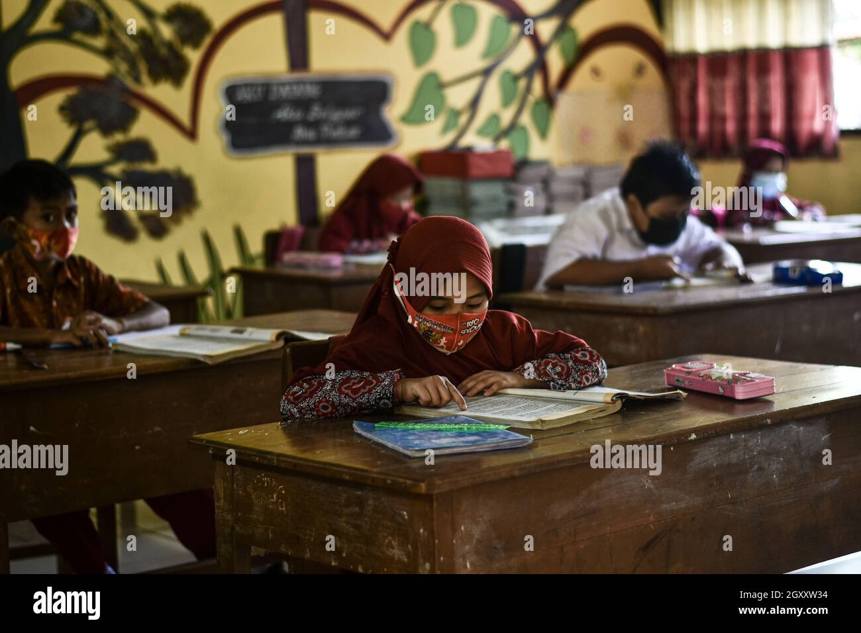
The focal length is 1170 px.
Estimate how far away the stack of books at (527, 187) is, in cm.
730.5
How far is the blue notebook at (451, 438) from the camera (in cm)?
184.1
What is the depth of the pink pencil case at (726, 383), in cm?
225.0
